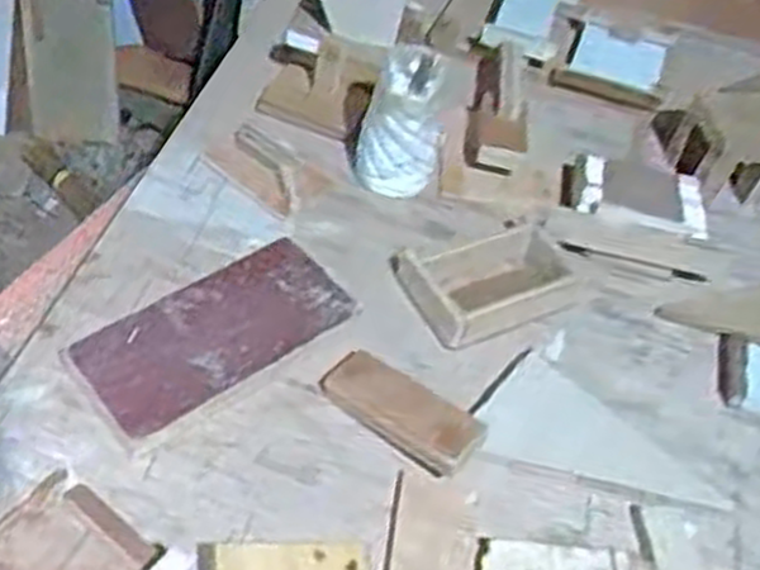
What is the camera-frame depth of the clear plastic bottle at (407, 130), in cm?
80.2
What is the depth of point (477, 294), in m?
0.731
